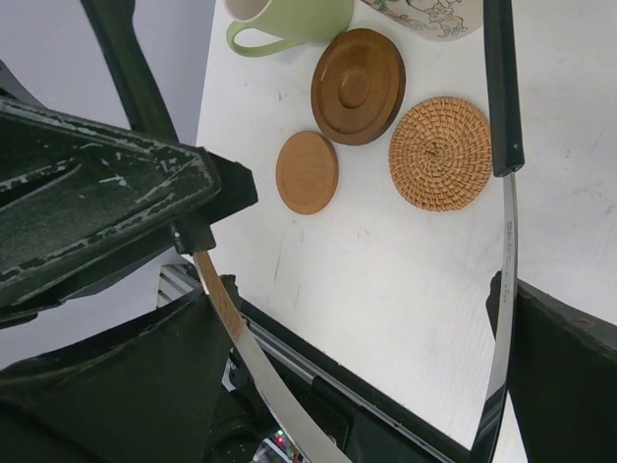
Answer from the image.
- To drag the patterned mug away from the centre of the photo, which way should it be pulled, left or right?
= right
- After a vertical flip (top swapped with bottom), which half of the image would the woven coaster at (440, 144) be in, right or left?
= right
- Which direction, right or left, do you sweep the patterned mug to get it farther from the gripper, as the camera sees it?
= right
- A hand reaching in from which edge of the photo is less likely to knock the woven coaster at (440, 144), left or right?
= left
